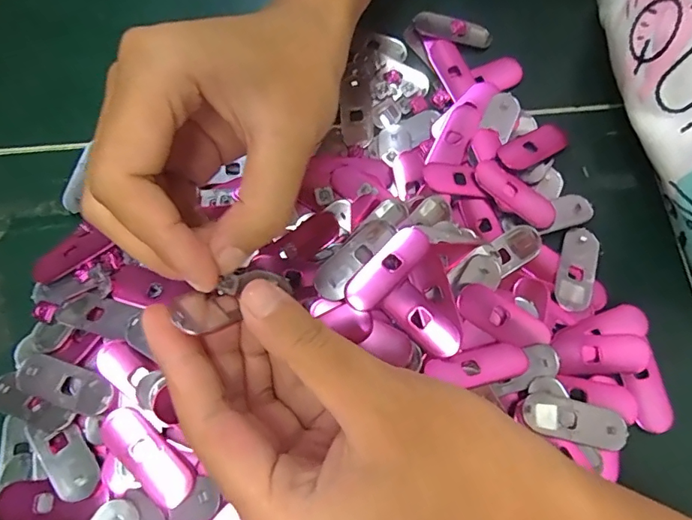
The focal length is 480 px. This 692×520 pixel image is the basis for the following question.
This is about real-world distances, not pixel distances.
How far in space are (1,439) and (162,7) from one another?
320mm

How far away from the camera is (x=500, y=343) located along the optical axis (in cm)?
23.3

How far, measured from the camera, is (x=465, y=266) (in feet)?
0.775

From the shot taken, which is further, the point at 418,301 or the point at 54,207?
the point at 54,207

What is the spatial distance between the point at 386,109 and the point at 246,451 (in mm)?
215

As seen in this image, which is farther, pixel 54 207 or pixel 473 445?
pixel 54 207

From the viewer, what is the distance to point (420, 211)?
9.59 inches

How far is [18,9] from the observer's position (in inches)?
12.41

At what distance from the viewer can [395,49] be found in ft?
0.987

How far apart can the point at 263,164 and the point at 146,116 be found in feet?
0.122

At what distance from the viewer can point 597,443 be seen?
22.1cm

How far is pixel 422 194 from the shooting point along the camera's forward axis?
0.844 ft

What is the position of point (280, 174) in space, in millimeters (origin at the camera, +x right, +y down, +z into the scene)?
(-22, -28, 161)

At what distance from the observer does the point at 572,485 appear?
143mm

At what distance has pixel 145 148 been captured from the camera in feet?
0.470

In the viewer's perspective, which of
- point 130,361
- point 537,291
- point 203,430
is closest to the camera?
point 203,430

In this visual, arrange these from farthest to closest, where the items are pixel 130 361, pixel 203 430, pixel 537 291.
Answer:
pixel 537 291 → pixel 130 361 → pixel 203 430

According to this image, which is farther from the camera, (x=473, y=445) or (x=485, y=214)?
(x=485, y=214)

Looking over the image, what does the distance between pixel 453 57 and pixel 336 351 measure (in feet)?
0.721

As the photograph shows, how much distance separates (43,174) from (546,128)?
0.954ft

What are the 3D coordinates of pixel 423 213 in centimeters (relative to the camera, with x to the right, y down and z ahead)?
(3.9, -2.3, 24.4)

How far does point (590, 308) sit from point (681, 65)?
12.3 cm

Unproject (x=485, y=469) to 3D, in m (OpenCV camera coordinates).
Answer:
(0.041, 0.061, 0.141)
